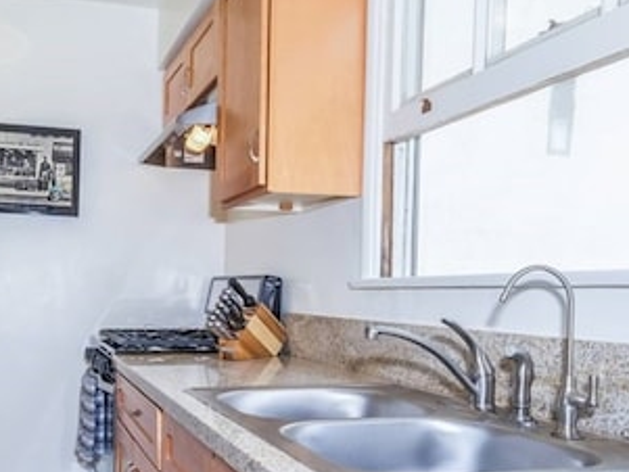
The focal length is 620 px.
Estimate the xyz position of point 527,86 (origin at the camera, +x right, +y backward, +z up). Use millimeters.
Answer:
(427, -1483, 306)

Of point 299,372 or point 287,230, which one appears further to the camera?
point 287,230

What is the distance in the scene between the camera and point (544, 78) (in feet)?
4.71

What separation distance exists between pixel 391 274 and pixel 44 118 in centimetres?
179

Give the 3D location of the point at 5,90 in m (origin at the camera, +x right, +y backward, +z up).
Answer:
(-1.40, -2.65, 0.67)

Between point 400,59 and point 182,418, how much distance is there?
4.15 feet

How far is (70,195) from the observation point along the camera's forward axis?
2.71 metres

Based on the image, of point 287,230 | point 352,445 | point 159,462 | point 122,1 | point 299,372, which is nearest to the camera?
point 352,445

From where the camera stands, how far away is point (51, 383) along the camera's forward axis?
2617 millimetres

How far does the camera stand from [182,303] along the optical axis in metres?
2.94

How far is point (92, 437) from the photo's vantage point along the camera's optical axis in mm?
2322

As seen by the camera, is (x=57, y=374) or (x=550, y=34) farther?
(x=57, y=374)

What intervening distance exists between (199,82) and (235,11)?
0.41m

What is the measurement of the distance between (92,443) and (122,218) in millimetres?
1067

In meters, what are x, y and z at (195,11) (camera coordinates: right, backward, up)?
(-0.47, -2.43, 0.85)

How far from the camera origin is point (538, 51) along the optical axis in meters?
1.46

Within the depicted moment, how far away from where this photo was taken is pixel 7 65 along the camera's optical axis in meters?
2.67

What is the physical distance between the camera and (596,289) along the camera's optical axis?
3.96 feet

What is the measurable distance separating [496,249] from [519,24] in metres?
0.51

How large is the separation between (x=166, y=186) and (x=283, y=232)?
811 millimetres

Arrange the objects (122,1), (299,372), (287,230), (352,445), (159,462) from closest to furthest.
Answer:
1. (352,445)
2. (159,462)
3. (299,372)
4. (287,230)
5. (122,1)

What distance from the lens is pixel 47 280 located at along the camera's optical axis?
2.65m

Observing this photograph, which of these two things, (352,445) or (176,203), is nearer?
(352,445)
